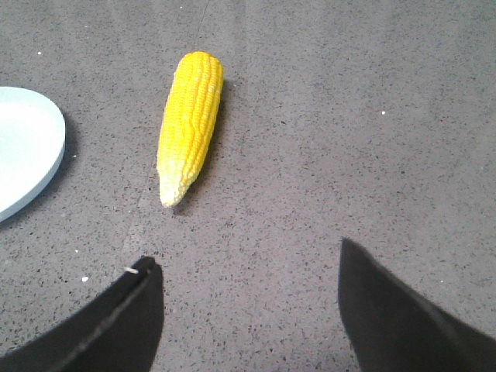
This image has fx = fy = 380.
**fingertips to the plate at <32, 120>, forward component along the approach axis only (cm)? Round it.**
29

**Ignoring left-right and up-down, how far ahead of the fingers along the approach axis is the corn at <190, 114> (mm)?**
248

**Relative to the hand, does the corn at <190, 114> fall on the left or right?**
left

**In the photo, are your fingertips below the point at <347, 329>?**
no

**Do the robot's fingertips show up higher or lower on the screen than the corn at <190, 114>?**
lower

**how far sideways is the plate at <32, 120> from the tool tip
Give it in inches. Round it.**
left by 9

